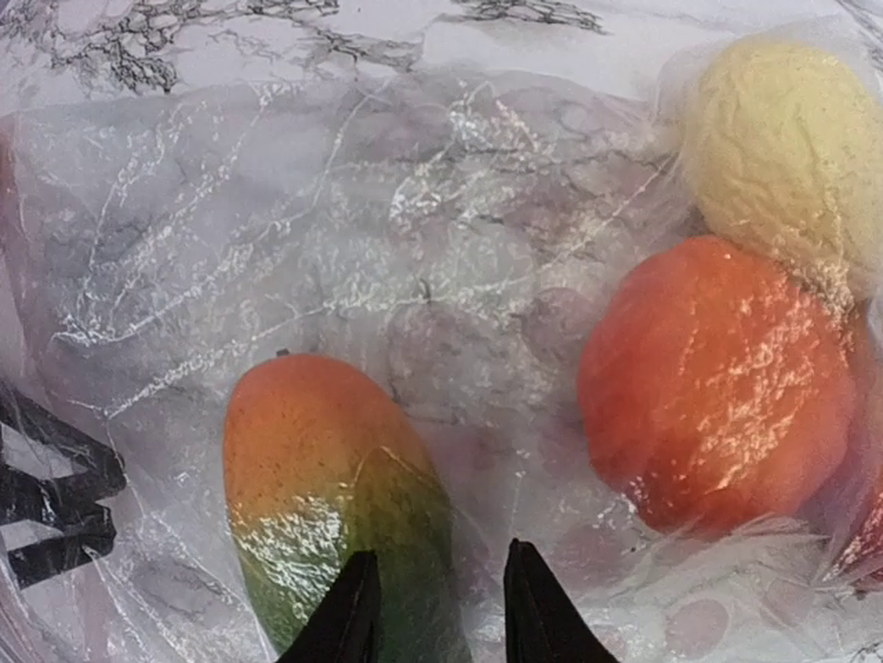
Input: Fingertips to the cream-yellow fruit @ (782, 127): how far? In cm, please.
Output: About 13.7 cm.
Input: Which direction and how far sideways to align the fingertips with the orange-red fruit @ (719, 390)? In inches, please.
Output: I'd say 2.5 in right.
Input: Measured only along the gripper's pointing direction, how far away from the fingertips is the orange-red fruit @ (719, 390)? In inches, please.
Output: Still 0.7 in.
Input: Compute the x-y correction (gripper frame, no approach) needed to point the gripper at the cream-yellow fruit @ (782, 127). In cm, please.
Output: It's 9.0 cm right and 9.3 cm up.
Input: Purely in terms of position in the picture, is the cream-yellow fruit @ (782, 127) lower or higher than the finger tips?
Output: The cream-yellow fruit @ (782, 127) is higher in the picture.
